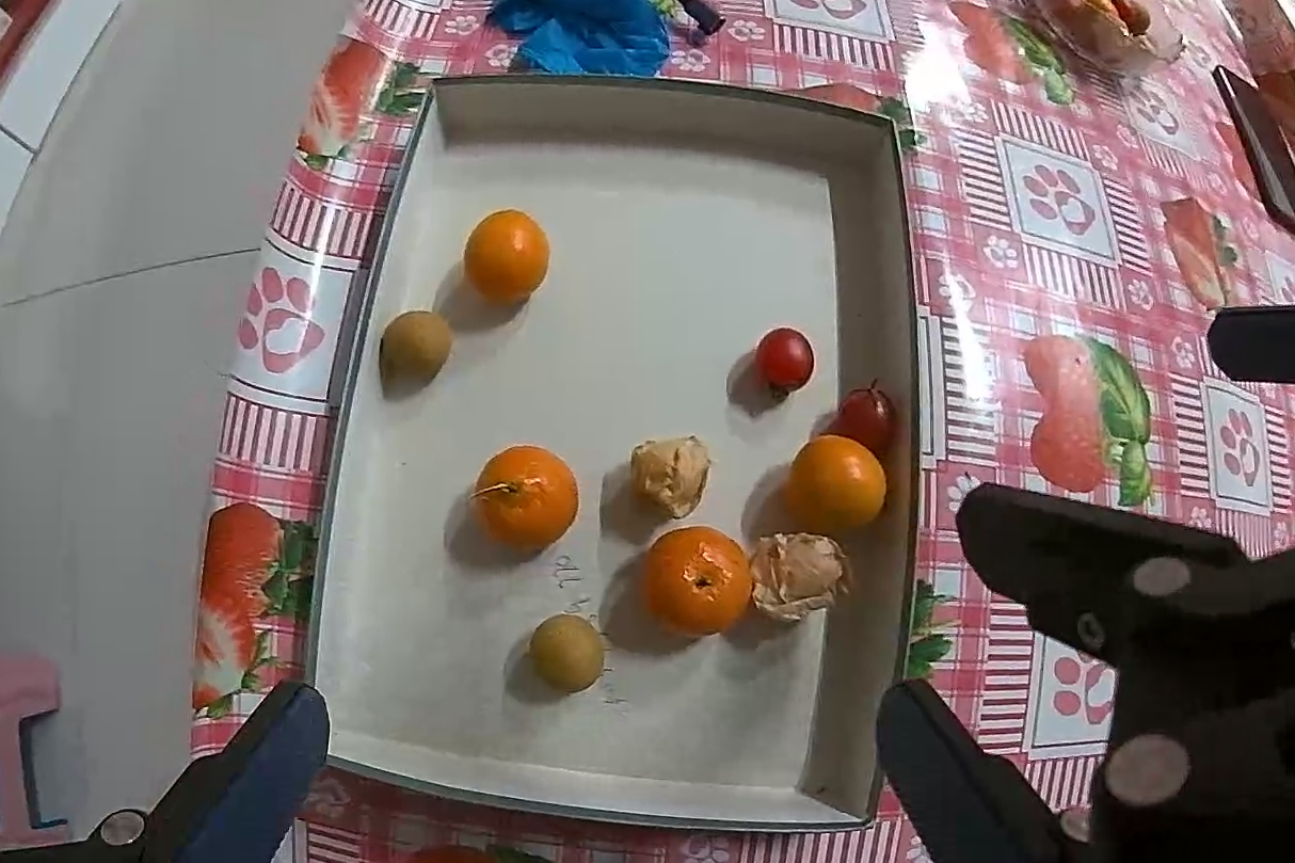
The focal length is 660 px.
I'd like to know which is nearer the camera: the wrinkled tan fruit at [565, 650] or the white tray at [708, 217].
the wrinkled tan fruit

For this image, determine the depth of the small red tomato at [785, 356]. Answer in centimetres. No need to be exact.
23 centimetres

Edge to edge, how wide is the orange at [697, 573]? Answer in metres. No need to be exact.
0.04 metres

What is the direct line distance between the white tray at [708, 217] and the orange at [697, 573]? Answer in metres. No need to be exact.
0.15 metres

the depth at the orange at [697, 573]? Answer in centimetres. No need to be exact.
21 centimetres

